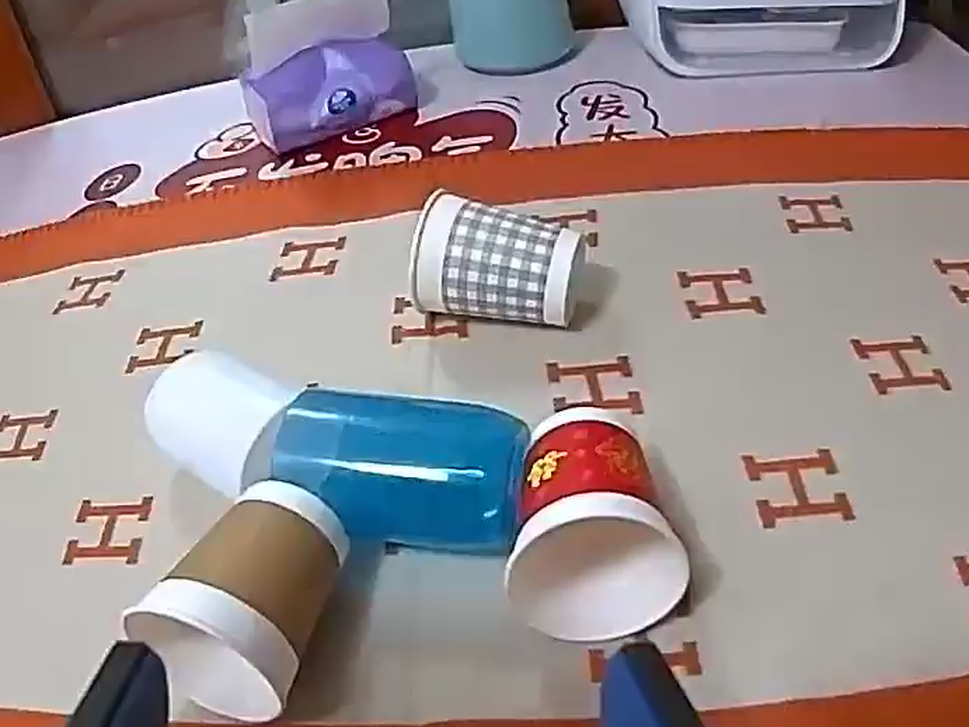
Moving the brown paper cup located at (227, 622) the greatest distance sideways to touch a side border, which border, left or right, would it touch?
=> right
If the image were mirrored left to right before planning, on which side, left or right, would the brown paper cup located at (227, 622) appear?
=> right
